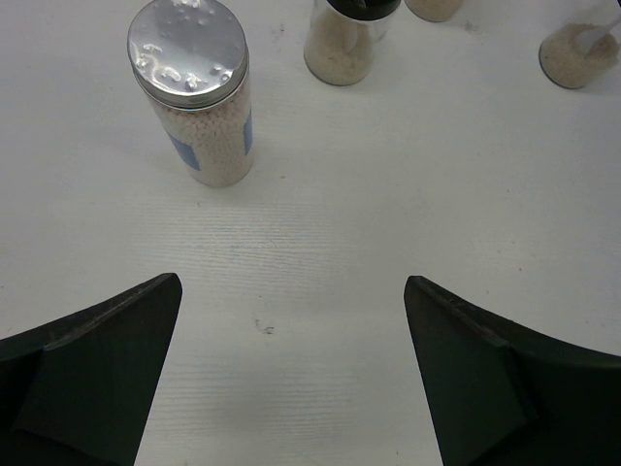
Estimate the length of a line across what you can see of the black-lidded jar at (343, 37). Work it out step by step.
Physical size ~ 5.5 cm
Opposite edges: (308, 30), (374, 44)
Apparent size = sqrt((374 - 308)**2 + (44 - 30)**2) = 67 px
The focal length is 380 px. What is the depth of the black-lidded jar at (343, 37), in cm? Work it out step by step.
Distance = focal length * physical size / apparent size = 380 * 5.5 / 67 = 31.2 cm
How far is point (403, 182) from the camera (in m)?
0.338
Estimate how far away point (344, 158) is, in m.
0.335
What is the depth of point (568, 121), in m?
0.370
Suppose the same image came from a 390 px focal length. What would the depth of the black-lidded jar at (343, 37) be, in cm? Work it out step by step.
Distance = focal length * physical size / apparent size = 390 * 5.5 / 67 = 32.0 cm
